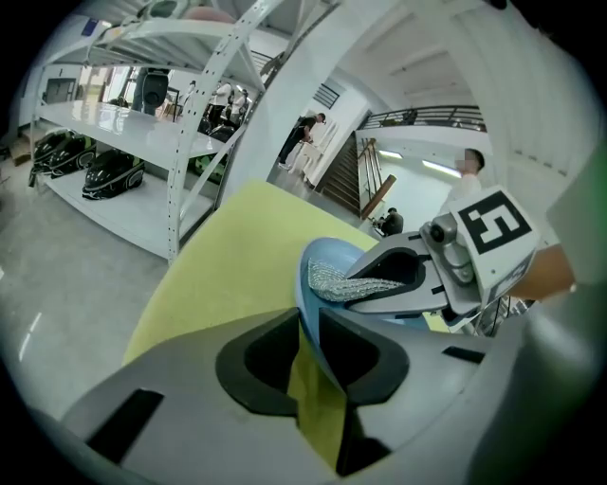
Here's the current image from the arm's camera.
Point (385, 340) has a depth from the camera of 2.2 inches.
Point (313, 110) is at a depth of 170.6 inches.
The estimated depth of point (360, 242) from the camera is 17.2 inches.
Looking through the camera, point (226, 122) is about 30.5 inches away.
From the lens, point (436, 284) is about 4.1 inches away.
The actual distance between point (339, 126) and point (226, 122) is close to 107.2 inches.
